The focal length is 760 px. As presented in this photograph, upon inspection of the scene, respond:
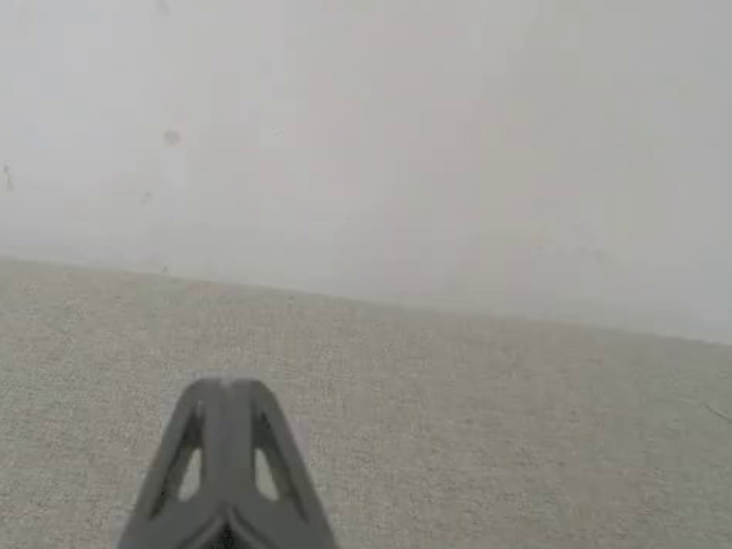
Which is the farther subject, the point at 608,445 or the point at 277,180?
the point at 277,180

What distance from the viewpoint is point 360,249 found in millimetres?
582

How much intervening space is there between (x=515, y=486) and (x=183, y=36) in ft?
1.160

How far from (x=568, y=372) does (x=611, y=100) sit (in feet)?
0.655

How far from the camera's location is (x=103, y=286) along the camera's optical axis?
438 millimetres

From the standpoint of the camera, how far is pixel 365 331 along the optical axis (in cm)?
44.1

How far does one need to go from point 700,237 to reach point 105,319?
418 millimetres

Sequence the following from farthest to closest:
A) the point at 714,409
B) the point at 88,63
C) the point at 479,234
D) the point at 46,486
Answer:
1. the point at 479,234
2. the point at 88,63
3. the point at 714,409
4. the point at 46,486

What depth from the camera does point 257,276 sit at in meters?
0.591

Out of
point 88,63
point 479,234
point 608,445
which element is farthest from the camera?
point 479,234

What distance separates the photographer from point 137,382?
0.349m

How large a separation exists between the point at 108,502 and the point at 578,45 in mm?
405

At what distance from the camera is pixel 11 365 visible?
13.47 inches

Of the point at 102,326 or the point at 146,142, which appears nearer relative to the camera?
the point at 102,326

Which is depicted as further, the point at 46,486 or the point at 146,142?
the point at 146,142

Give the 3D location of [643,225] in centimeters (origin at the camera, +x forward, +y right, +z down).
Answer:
(57.7, 19.1, -3.2)

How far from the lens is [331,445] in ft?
1.100

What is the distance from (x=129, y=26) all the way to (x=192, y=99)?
6.1 centimetres

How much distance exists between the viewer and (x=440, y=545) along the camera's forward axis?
0.965 ft

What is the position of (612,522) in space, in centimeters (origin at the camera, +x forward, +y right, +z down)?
(32.6, 10.2, 10.3)

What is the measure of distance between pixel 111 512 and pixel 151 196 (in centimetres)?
33.0

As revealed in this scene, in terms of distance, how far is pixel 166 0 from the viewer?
495 mm

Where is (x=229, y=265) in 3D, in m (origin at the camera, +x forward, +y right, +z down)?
(0.587, -0.106, -0.008)
